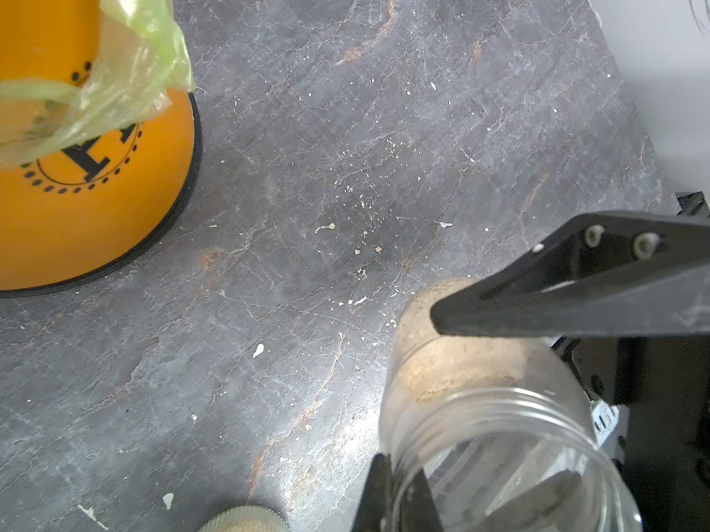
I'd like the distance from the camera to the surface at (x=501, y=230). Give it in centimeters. 38.3
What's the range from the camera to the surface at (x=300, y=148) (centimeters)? 33.0
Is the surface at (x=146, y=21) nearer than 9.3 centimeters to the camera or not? No.
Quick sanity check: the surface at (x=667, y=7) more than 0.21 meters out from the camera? Yes.
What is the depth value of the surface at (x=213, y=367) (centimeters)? 28.6
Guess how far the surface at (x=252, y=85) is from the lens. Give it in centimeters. 32.5
